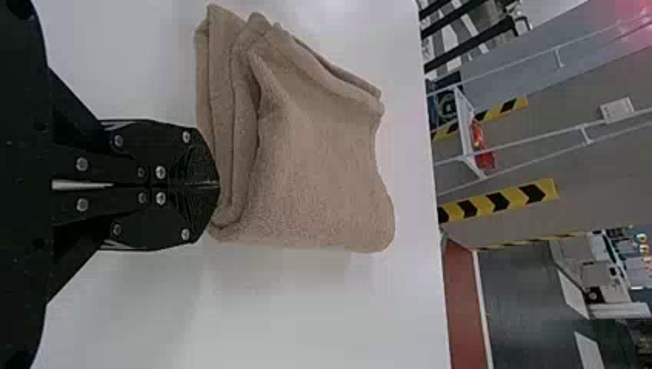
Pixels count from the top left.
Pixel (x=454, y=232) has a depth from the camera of 2.47 metres.
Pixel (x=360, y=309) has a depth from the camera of 0.33 metres.
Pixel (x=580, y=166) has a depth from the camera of 1.76 metres.
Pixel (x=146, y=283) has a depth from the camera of 0.20 metres.
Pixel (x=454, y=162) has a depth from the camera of 2.25 metres.
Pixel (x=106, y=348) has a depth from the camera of 0.18 metres.
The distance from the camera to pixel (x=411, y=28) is 0.70 metres.
